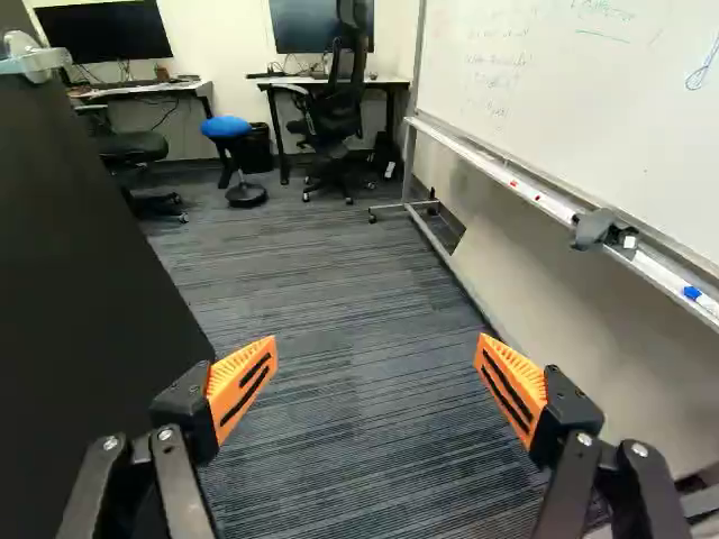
Tell me the distance from the viewpoint to the table at (388, 82). [m] Return JSON.
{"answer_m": 2.22}
Depth to the wheeled whiteboard at (583, 112), please. [m] Return JSON.
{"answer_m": 0.65}
What's the depth to the surface at (198, 327) in m? Return JSON.
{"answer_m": 0.95}
Relative to the camera, is the surface at (672, 395) farther off than the surface at (212, 45)? Return JSON.
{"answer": false}
what is distance of the surface at (463, 40) to the camera
[m] Return JSON.
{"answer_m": 1.06}
Between the surface at (274, 249) and the surface at (197, 109), which is nearer the lens? Return JSON.
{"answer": "surface at (274, 249)"}
Say how far the table at (388, 82) is from the wheeled whiteboard at (583, 112). [m] Return JSON.
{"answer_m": 2.03}
What's the straight distance from the surface at (672, 395) over to the surface at (198, 327) in m? Return JSON.
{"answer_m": 1.38}
